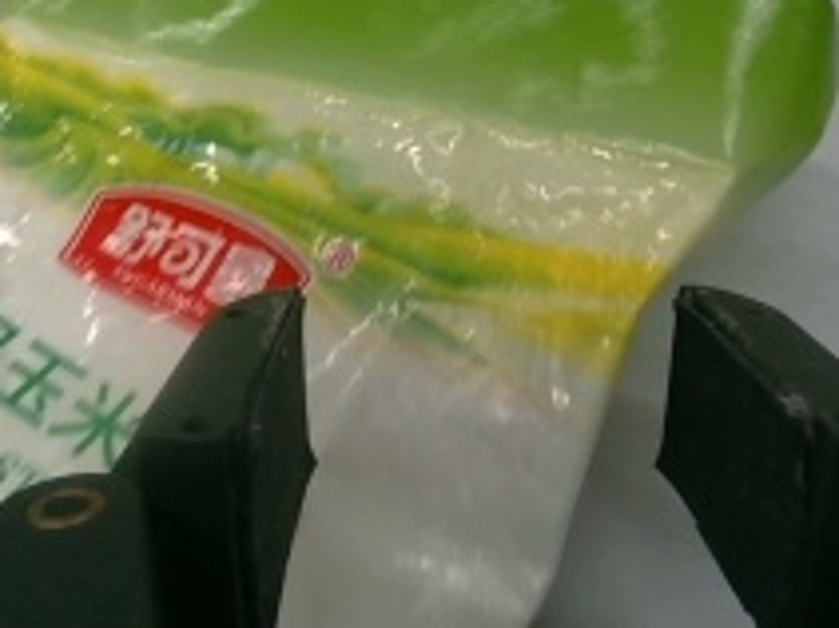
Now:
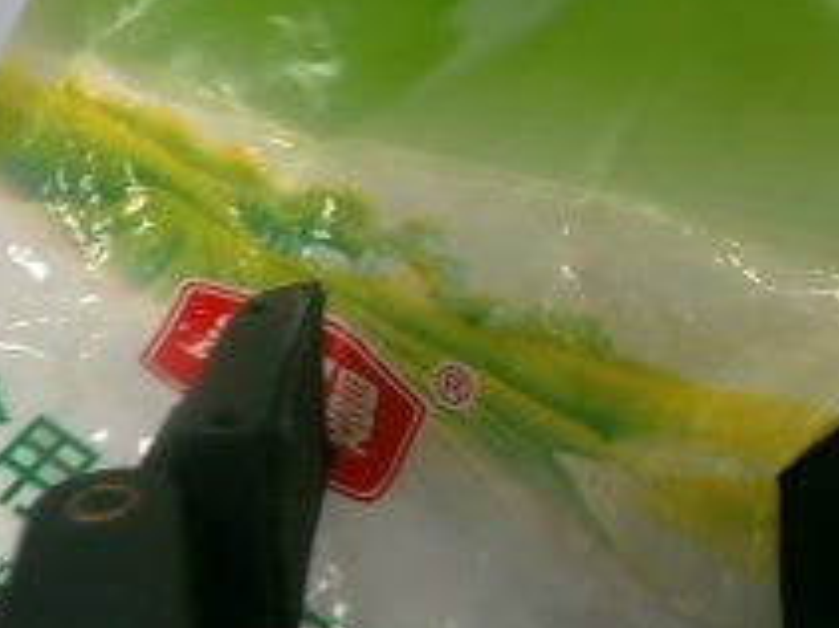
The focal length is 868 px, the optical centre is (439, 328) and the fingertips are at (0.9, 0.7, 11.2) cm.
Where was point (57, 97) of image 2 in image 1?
out of view
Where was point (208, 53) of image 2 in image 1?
[115, 8]
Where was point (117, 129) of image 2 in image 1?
[39, 76]
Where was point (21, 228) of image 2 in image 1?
out of view
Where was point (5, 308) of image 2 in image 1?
out of view
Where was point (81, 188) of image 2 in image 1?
[7, 123]
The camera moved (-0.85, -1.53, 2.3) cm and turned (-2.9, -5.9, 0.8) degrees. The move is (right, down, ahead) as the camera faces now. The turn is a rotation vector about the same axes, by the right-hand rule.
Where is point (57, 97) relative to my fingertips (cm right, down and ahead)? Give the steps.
Same point in image 1: out of view, so can't triangulate
Depth: about 13.9 cm
Right of the camera = (x - centre x) * depth / focal length = (57 - 439) * 13.9 / 868 = -6.1 cm
Down from the camera = (y - centre y) * depth / focal length = (97 - 328) * 13.9 / 868 = -3.7 cm
From the fingertips = (right, down, depth) - fingertips = (-6.1, -3.7, 13.9) - (0.9, 0.7, 11.2) = (-7.0, -4.4, 2.7) cm
Would closing now pinch that exact spot? no
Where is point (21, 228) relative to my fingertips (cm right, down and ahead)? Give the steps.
Same point in image 1: out of view, so can't triangulate
Depth: about 12.5 cm
Right of the camera = (x - centre x) * depth / focal length = (21 - 439) * 12.5 / 868 = -6.0 cm
Down from the camera = (y - centre y) * depth / focal length = (228 - 328) * 12.5 / 868 = -1.4 cm
From the fingertips = (right, down, depth) - fingertips = (-6.0, -1.4, 12.5) - (0.9, 0.7, 11.2) = (-6.9, -2.1, 1.3) cm
Would closing now pinch that exact spot? no
